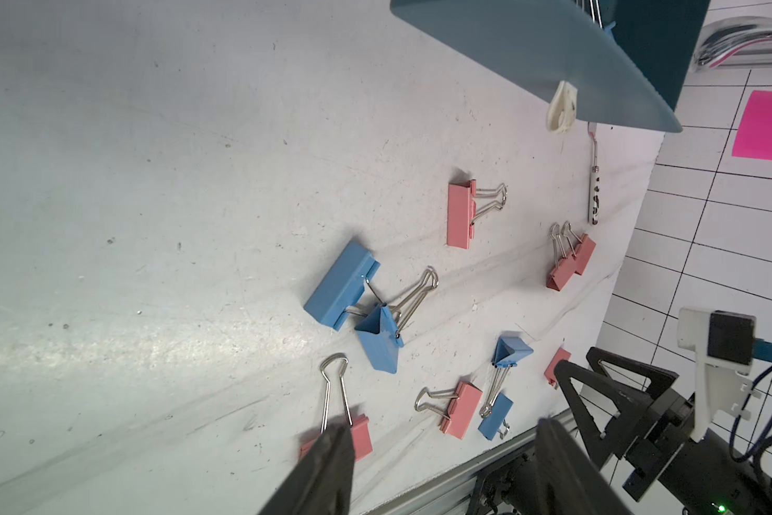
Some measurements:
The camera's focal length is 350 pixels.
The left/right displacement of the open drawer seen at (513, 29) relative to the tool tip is 27 millimeters right.
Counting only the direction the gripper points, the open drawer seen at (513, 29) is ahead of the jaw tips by 77 millimeters.
